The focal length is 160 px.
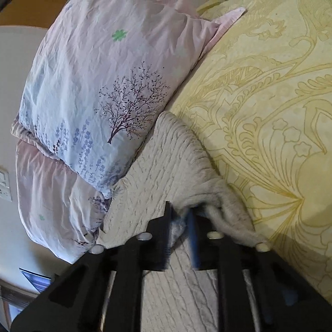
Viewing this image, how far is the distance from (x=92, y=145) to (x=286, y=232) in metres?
0.291

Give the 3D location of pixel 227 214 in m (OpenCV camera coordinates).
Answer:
(0.038, 0.031, 0.091)

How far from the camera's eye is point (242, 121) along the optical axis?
0.375 ft

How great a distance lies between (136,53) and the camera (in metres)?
0.178

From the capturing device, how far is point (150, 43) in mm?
172

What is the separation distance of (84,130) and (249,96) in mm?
250

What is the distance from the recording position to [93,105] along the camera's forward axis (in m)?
0.219

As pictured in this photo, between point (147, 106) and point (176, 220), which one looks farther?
point (147, 106)

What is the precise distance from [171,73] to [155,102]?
0.165 ft

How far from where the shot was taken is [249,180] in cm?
9.8

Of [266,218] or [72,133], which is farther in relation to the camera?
[72,133]

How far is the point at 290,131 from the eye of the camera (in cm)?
7.6

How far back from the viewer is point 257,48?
11.3 cm

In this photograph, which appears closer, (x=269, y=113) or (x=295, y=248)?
(x=295, y=248)

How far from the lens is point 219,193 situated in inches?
3.91

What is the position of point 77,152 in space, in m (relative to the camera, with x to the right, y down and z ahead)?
(-0.176, -0.026, 0.277)

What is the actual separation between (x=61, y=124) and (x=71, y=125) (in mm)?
35
